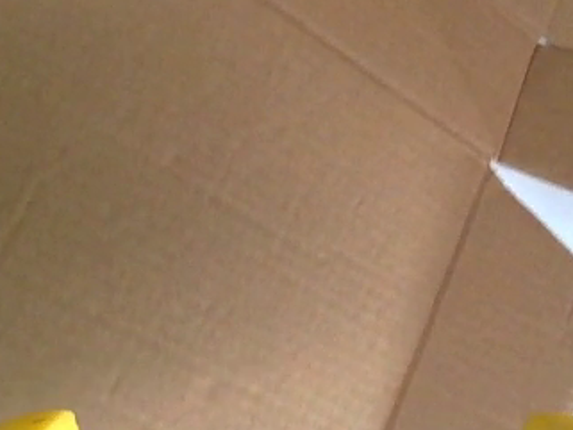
the spot at pixel column 236, row 41 camera depth: 0.179 metres
deeper of the spot at pixel column 120, row 241 and the spot at pixel column 498, row 50: The spot at pixel column 498, row 50
the spot at pixel column 423, row 427 depth (from camera): 0.188 metres
depth at the spot at pixel column 245, row 22: 0.181 metres
camera range to the spot at pixel column 452, row 193: 0.201 metres
the spot at pixel column 363, row 398 camera range: 0.182 metres
